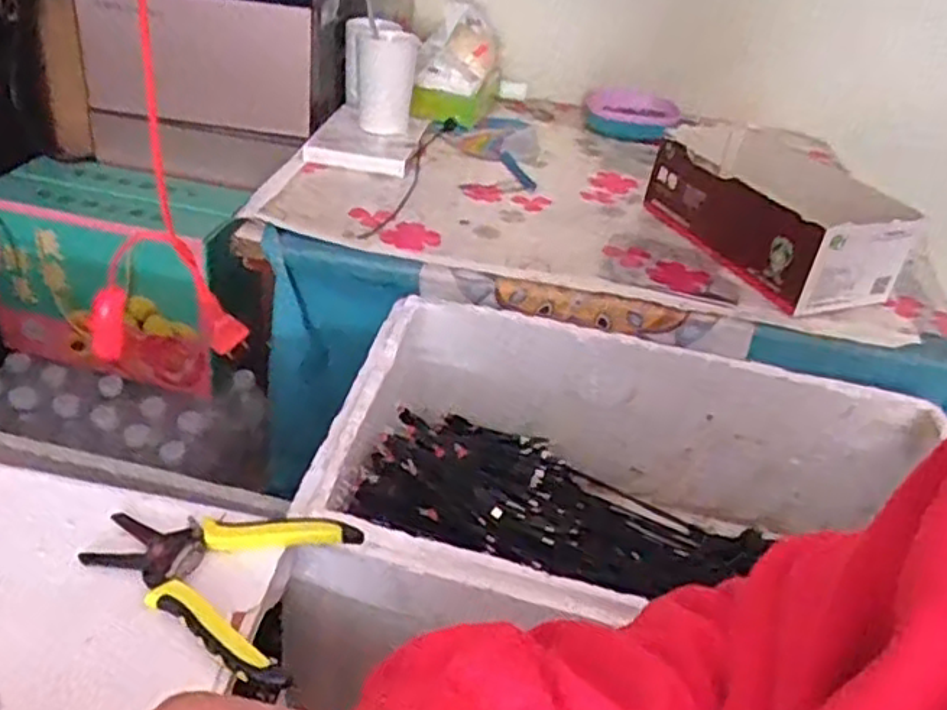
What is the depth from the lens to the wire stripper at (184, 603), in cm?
50.6
